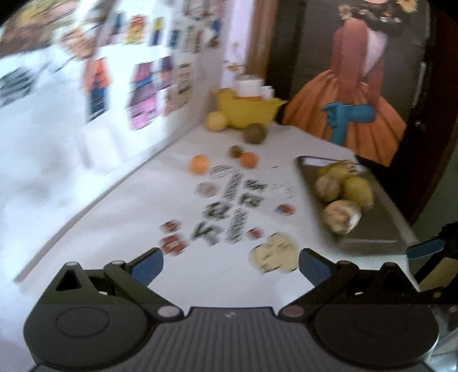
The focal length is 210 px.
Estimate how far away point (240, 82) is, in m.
0.520
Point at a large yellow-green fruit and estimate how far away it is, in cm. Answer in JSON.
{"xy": [357, 190], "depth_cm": 32.4}
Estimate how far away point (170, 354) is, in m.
0.041
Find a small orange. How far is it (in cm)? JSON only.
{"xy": [248, 160], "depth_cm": 40.4}
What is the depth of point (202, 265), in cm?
22.1
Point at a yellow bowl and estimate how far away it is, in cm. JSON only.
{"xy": [242, 112], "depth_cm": 53.6}
